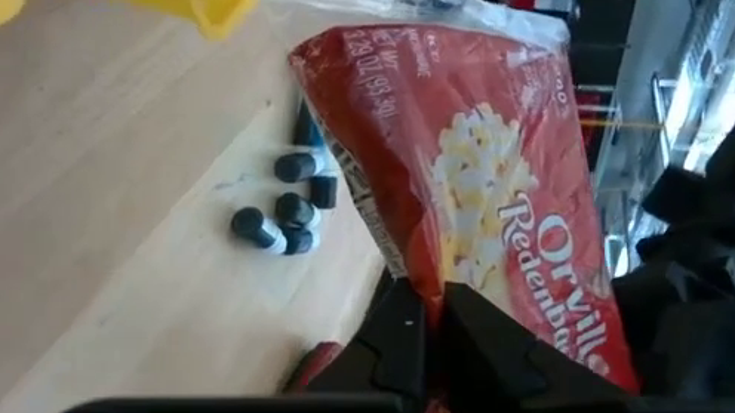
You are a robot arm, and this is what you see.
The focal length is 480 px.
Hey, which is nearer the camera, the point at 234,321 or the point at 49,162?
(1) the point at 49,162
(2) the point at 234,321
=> 1
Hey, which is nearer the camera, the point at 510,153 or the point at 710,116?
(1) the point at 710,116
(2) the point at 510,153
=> 2
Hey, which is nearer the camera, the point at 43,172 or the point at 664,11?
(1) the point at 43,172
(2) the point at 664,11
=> 1
